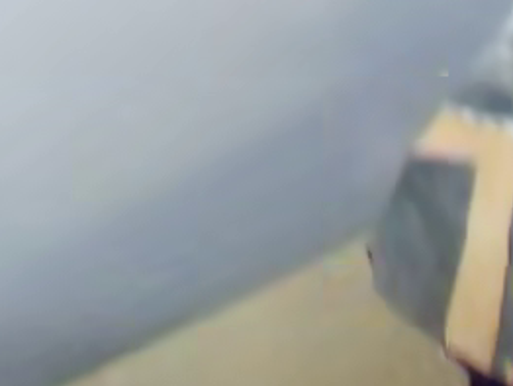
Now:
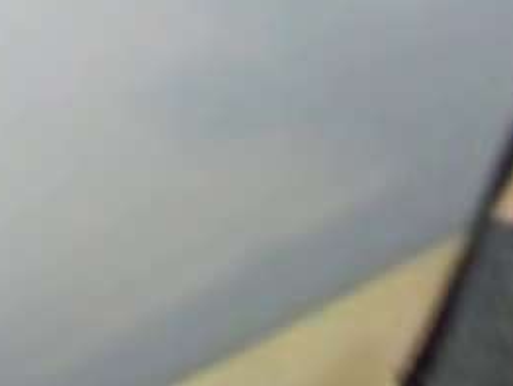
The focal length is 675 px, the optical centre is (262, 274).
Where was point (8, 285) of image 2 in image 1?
[104, 233]
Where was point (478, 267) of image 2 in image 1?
[402, 184]
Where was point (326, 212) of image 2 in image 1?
[365, 178]
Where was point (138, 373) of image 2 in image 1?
[208, 312]
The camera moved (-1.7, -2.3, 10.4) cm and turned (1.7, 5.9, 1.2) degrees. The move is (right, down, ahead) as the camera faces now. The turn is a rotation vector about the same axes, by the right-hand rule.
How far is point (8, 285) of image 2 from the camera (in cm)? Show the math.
In image 1: (104, 233)
Lens distortion: too large to triangulate
Depth by eye ≈ 45.1 cm
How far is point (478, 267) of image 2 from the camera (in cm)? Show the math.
In image 1: (402, 184)
Lens distortion: too large to triangulate
Depth by eye ≈ 12.1 cm
